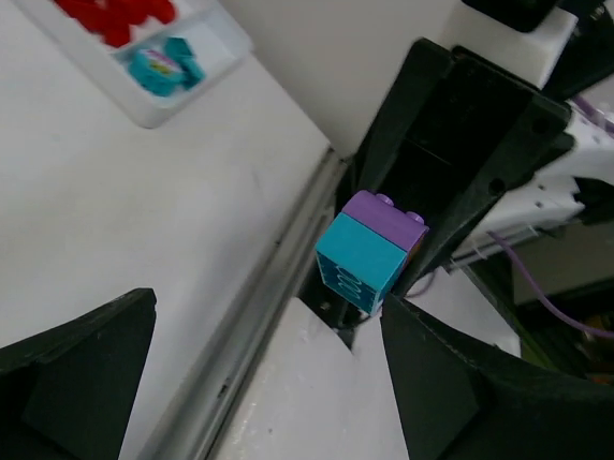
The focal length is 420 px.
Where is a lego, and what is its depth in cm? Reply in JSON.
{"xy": [155, 71], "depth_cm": 51.5}
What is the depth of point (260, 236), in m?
0.574
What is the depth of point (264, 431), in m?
0.453
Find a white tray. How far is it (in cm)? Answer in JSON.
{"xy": [219, 42], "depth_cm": 67.8}
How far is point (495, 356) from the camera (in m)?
0.089
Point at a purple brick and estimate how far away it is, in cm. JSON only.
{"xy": [366, 208], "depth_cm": 17.4}
